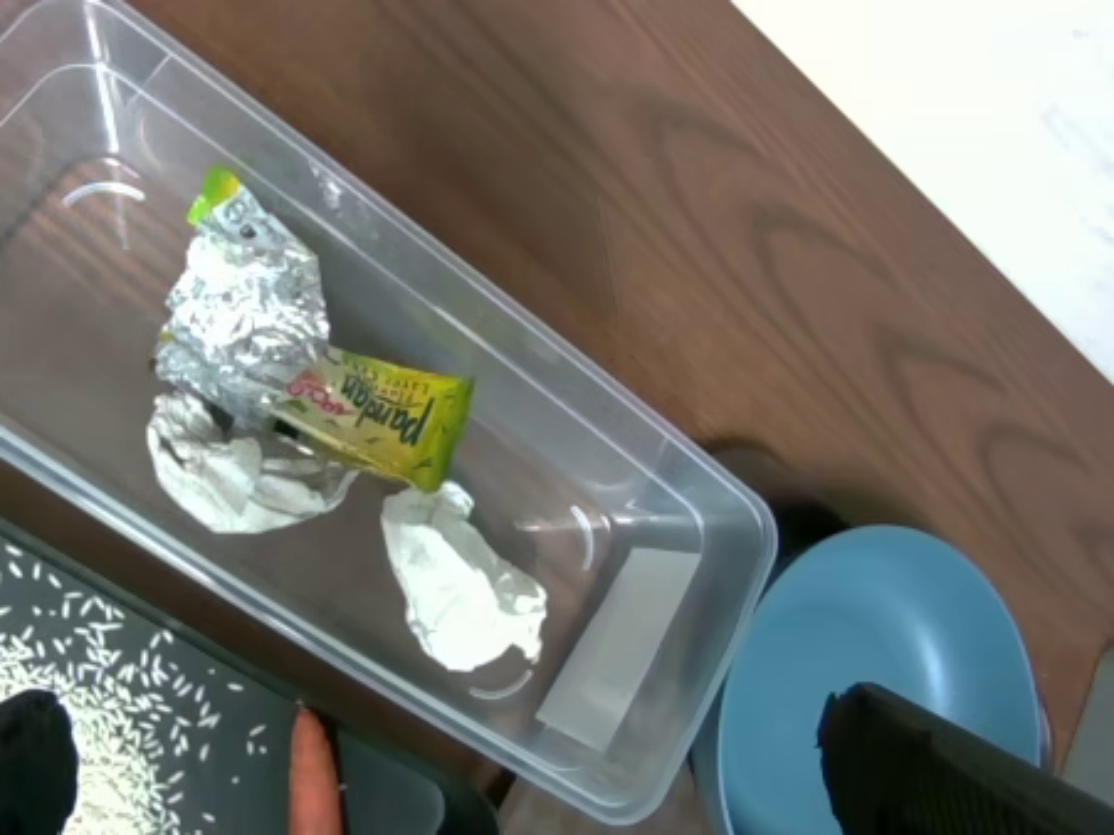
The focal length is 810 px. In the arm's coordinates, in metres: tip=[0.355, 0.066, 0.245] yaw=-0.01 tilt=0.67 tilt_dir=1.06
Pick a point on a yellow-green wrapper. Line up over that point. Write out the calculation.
Yellow-green wrapper: pixel (384, 411)
Spot straight below the gripper: (227, 600)
Error right in the picture ≈ 0.057 m
Error up in the picture ≈ 0.075 m
Picture right, in the arm's axes = (cos(yaw), sin(yaw)) = (cos(-0.01), sin(-0.01)) = (1.000, -0.010)
Picture up, in the arm's axes = (-sin(yaw), cos(yaw)) = (0.010, 1.000)
Move = error right * picture right + error up * picture up = 0.057 * (1.000, -0.010) + 0.075 * (0.010, 1.000) = (0.058, 0.074) m
Goal = tip + move = (0.355, 0.066) + (0.058, 0.074) = (0.413, 0.140) m
Length of the move = sqrt(0.058^2 + 0.074^2) = 0.094 m
Lined up to begin with (within 0.02 m)? 0.094 >= 0.02, so no
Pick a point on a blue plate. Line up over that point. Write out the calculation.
Blue plate: pixel (885, 613)
Spot straight below the gripper: (227, 600)
Error right in the picture ≈ 0.351 m
Error up in the picture ≈ -0.012 m
Picture right, in the arm's axes = (cos(yaw), sin(yaw)) = (cos(-0.01), sin(-0.01)) = (1.000, -0.010)
Picture up, in the arm's axes = (-sin(yaw), cos(yaw)) = (0.010, 1.000)
Move = error right * picture right + error up * picture up = 0.351 * (1.000, -0.010) + (-0.012) * (0.010, 1.000) = (0.351, -0.016) m
Goal = tip + move = (0.355, 0.066) + (0.351, -0.016) = (0.706, 0.050) m
Length of the move = sqrt(0.351^2 + (-0.016)^2) = 0.351 m
Lined up to begin with (within 0.02 m)? 0.351 >= 0.02, so no
